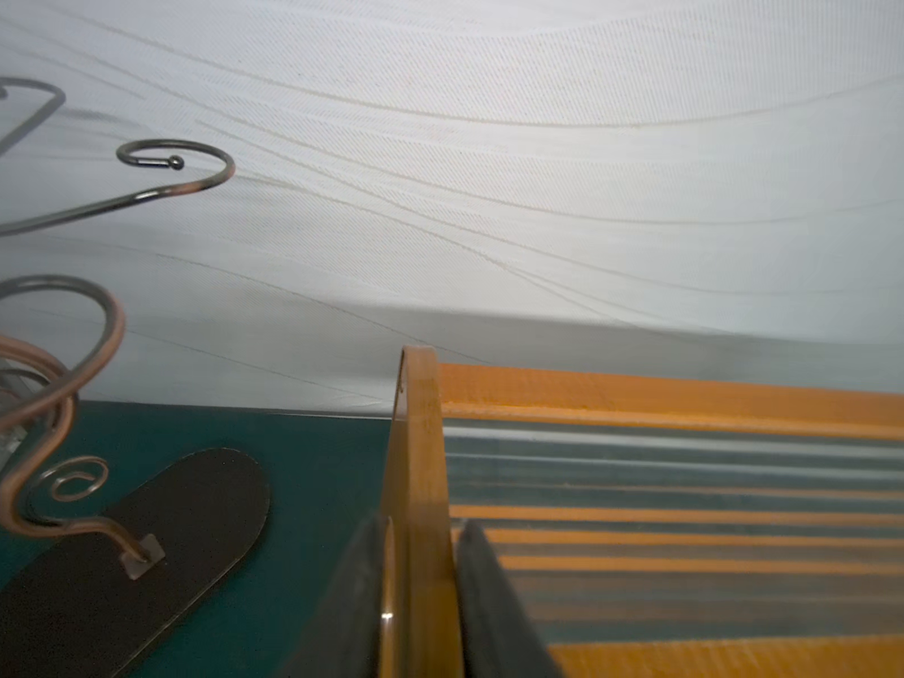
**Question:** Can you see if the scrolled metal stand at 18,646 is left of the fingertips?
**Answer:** yes

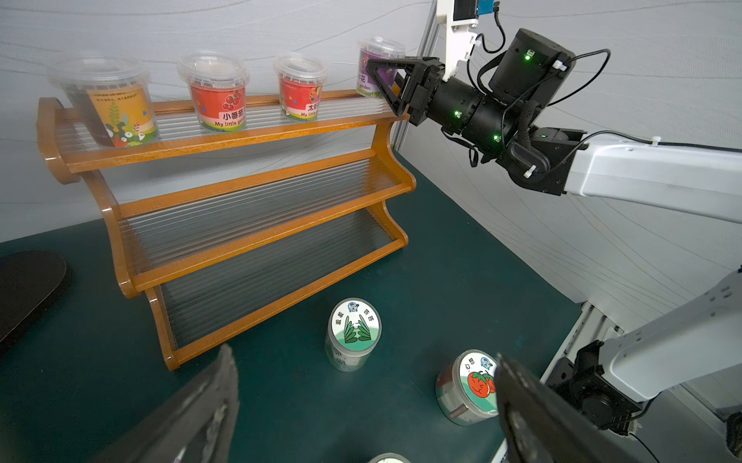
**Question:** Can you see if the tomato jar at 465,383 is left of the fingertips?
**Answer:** no

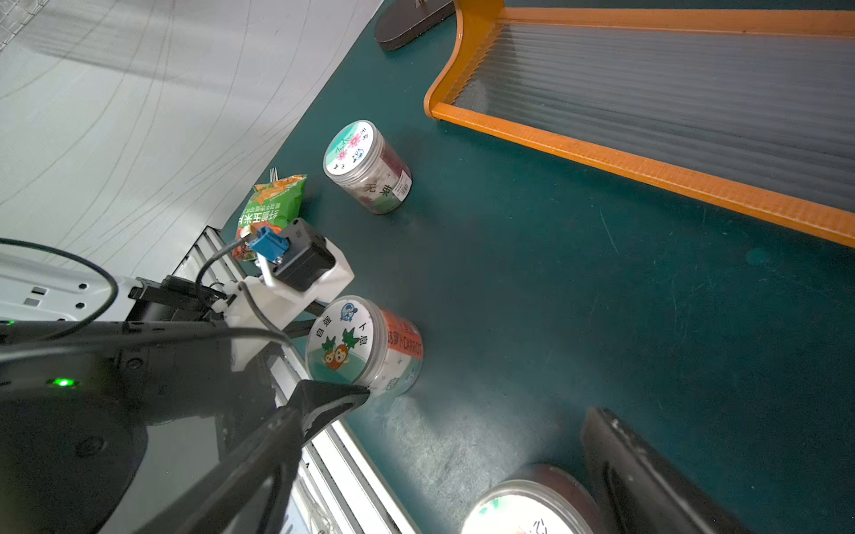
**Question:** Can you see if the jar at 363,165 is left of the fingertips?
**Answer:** yes

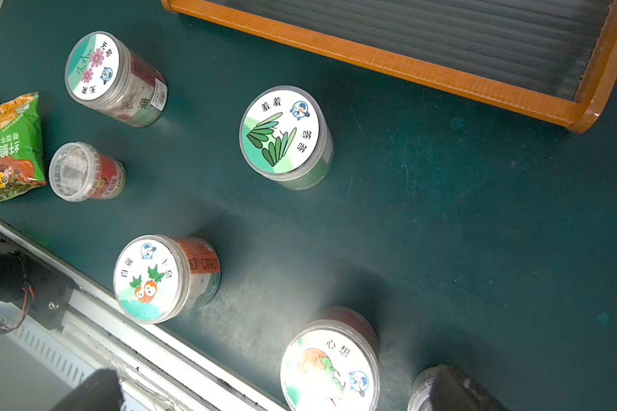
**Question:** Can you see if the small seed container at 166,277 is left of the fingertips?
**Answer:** yes

